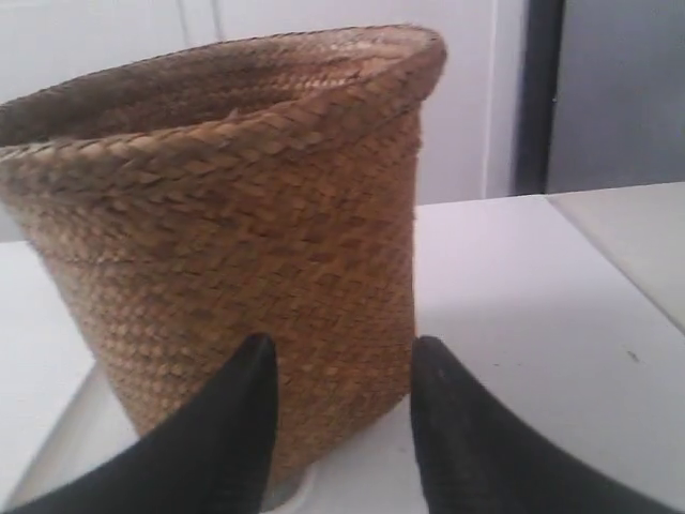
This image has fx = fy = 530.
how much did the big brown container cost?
i can't tell its price from a photo.

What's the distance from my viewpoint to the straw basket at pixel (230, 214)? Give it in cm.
21.1

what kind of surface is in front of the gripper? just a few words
a smooth white surface

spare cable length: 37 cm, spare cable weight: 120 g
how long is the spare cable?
the spare cable is 37 cm long.

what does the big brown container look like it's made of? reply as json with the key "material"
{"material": "woven straw"}

